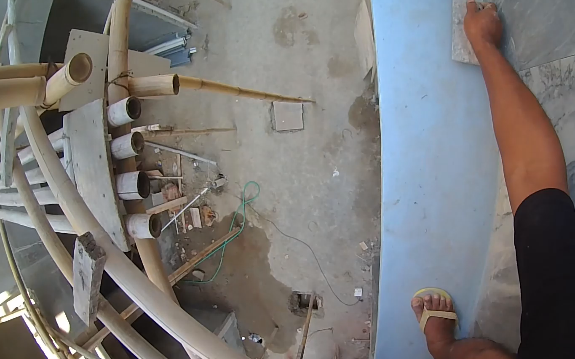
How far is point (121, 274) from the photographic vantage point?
1.333 ft

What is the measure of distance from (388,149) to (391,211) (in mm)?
137

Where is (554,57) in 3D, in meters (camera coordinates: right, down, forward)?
(0.376, -0.193, 0.192)

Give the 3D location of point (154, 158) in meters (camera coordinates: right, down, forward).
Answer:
(-2.461, -0.396, 4.324)

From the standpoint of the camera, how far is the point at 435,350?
45.7 centimetres

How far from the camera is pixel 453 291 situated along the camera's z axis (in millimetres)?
518

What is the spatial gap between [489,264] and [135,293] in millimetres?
768

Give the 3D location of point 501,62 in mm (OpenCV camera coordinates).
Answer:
(303, -182, 256)

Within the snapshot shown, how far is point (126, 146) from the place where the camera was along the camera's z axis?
0.558 metres

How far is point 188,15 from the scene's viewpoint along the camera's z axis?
12.189 feet

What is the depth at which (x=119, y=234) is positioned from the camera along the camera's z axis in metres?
0.577

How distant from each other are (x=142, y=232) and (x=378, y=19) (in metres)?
0.754

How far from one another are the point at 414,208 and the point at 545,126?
35.4 cm

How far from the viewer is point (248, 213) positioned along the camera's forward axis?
437.9cm

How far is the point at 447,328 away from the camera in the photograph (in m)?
0.486

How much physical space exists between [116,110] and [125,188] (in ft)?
0.648

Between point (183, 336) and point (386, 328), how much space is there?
525 millimetres

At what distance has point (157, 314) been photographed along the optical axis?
0.403m
